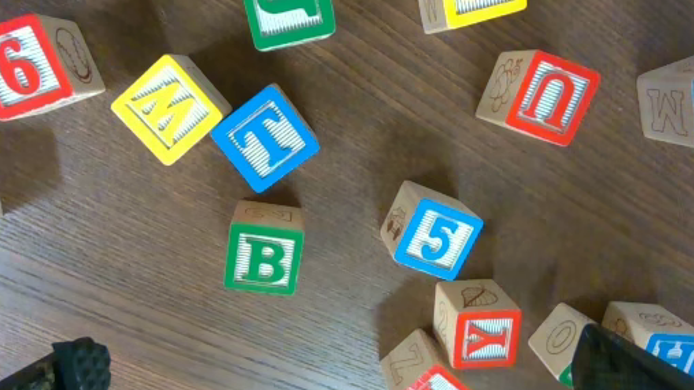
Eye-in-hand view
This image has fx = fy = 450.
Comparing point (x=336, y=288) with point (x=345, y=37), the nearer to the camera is point (x=345, y=37).
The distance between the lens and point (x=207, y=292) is 0.216 metres.
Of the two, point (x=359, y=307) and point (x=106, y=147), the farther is point (x=359, y=307).
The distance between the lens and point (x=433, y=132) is 0.206 metres.
